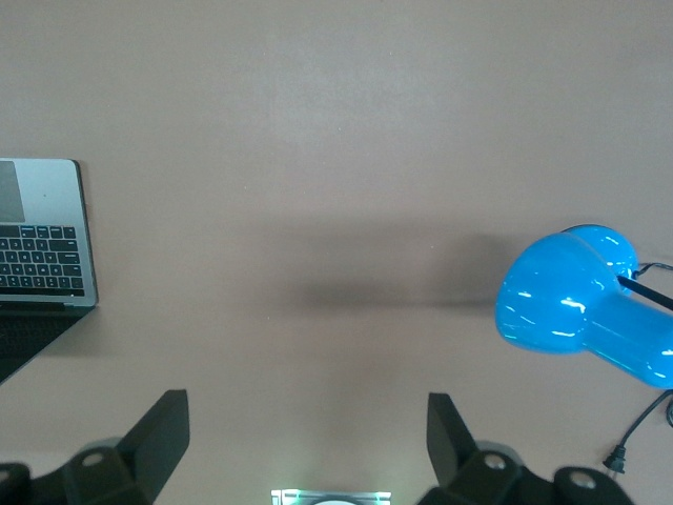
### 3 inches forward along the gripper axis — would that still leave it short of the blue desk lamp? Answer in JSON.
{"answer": true}

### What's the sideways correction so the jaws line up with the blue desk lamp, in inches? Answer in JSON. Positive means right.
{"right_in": 7.6}

